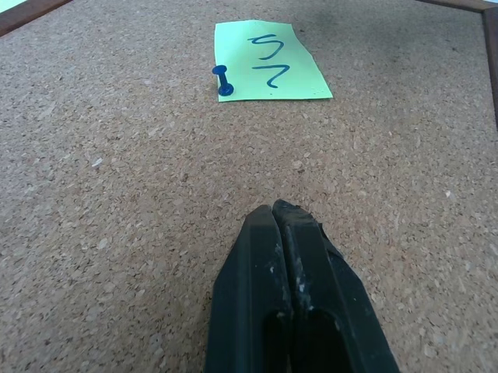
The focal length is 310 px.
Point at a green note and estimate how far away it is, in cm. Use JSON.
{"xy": [269, 61], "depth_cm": 16.6}
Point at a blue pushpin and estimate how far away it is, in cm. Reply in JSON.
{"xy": [225, 83], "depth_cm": 14.3}
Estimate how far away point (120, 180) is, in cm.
11.3
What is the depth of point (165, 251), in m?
0.097
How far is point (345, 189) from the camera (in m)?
0.115
